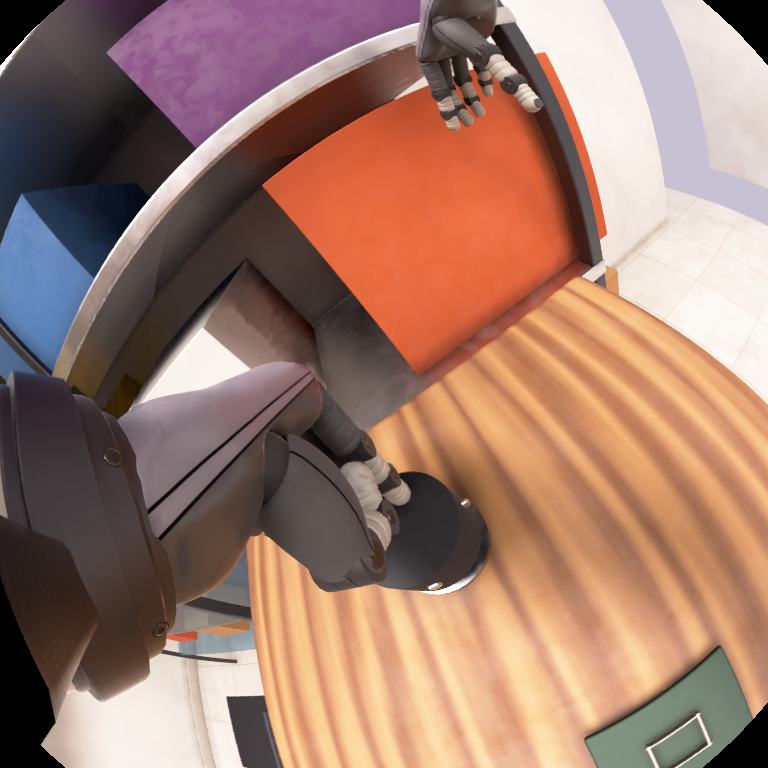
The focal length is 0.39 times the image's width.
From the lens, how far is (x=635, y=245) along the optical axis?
47.32 inches

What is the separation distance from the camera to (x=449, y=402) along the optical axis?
0.961ft

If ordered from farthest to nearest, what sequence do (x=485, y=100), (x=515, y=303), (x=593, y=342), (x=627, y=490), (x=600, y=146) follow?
(x=600, y=146)
(x=515, y=303)
(x=485, y=100)
(x=593, y=342)
(x=627, y=490)

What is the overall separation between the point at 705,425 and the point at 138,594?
0.295 m

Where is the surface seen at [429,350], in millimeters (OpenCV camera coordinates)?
(75, -55, 487)

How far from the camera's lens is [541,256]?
0.438 m

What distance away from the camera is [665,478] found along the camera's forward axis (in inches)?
5.36

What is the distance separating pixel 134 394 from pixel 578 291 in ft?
3.733

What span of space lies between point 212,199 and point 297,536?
19.23 inches

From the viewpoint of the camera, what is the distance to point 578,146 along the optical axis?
1.059 feet

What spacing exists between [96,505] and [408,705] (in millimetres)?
251

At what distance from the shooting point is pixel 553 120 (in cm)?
25.6

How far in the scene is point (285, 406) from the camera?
0.292 feet

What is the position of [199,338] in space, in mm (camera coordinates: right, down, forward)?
(-250, -62, 352)

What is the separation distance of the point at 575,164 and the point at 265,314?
2.097 ft

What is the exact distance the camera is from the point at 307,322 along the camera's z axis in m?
0.869

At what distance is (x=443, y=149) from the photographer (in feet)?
0.998

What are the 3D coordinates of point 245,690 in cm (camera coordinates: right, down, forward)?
(-73.0, 161.6, 86.2)

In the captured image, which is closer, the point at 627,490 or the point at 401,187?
the point at 627,490

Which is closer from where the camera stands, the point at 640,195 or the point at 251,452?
the point at 251,452

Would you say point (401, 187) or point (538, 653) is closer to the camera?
point (538, 653)

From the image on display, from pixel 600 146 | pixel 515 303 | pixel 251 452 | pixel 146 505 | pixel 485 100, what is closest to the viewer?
pixel 146 505

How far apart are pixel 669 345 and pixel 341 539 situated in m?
0.295
